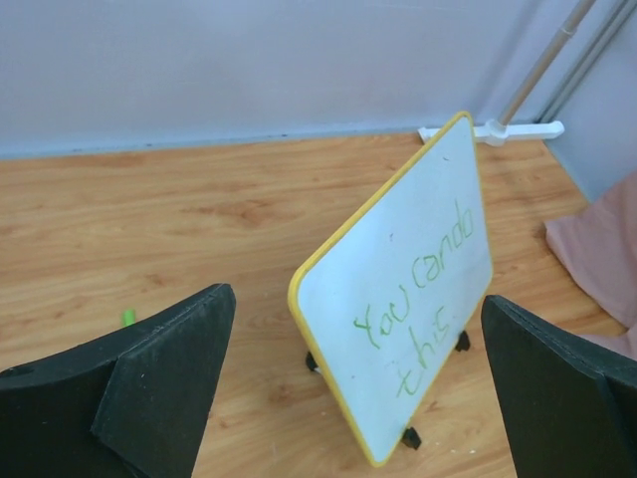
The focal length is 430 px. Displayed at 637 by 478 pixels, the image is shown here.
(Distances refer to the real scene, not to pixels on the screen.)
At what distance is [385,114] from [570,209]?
1.349 ft

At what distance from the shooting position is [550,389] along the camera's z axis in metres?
0.089

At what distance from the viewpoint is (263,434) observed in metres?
0.498

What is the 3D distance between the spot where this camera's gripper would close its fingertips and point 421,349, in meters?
0.386

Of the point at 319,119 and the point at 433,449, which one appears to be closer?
the point at 433,449

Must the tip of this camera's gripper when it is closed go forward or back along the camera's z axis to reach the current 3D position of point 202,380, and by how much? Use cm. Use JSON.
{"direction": "back", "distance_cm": 2.4}

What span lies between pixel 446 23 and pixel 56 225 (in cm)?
66.7

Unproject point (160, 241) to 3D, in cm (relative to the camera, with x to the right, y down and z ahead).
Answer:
(-21.9, 0.4, 62.3)

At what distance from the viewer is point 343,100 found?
2.527ft

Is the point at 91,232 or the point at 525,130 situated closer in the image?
the point at 91,232

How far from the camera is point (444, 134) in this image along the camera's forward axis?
0.476m

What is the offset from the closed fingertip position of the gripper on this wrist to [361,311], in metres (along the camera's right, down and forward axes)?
(0.028, 0.048, 0.254)

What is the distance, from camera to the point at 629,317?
25.72 inches

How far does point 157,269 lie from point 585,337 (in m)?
0.649

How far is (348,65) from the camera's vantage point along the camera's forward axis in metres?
0.713

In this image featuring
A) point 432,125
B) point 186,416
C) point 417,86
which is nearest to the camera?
point 186,416

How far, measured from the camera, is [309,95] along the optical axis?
740 mm

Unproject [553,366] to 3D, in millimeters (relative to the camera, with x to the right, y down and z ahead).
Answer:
(51, 28, 88)

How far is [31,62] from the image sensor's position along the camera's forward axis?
57.7cm

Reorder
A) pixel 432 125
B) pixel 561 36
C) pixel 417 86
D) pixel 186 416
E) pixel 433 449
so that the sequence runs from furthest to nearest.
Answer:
pixel 432 125, pixel 417 86, pixel 561 36, pixel 433 449, pixel 186 416

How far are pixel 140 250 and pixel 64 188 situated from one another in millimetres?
154

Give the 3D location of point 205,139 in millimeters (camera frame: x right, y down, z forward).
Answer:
(-189, -167, 747)

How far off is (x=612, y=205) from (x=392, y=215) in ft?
1.747

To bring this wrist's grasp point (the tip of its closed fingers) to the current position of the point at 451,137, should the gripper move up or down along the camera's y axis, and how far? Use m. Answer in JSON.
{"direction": "up", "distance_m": 0.138}

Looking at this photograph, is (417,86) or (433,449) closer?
(433,449)

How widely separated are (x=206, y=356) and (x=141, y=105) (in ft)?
2.080

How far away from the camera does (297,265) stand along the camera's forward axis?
24.98 inches
